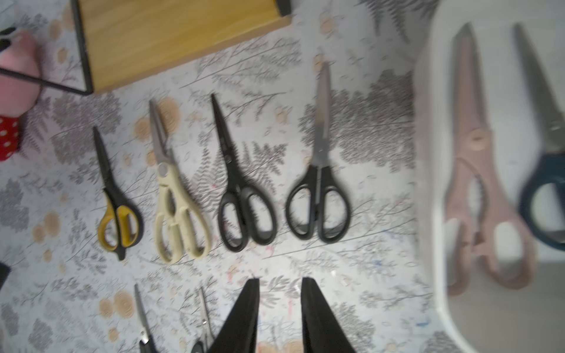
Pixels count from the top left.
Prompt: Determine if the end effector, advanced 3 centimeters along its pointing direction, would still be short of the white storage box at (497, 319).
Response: yes

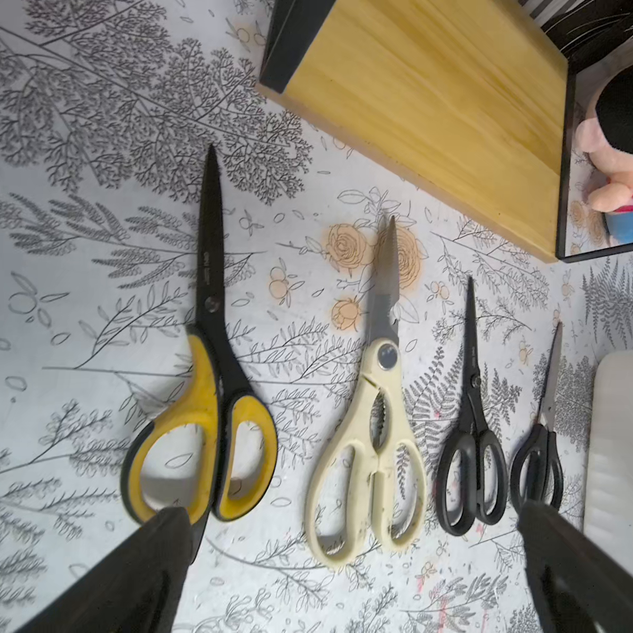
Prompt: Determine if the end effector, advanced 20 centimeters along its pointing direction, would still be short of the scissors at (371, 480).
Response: no

